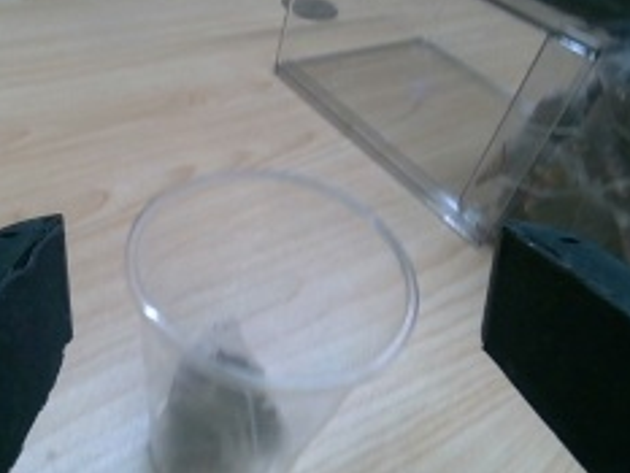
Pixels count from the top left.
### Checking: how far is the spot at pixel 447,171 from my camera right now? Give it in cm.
31cm

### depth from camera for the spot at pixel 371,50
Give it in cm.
33cm

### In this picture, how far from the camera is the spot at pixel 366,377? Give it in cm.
12cm

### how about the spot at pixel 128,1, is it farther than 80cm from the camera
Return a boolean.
false

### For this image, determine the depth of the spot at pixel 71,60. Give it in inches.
14in

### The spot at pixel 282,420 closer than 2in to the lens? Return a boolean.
false

